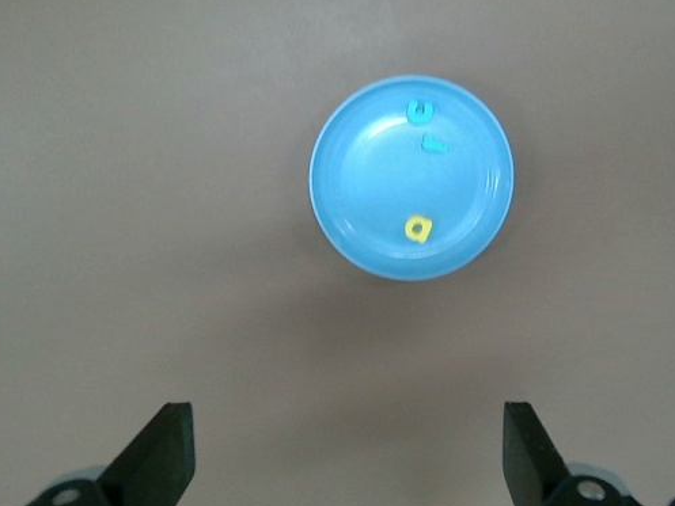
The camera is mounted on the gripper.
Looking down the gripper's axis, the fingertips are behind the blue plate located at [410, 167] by 370 mm.
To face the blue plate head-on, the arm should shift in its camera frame up.
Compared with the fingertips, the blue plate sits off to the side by 37 mm right.
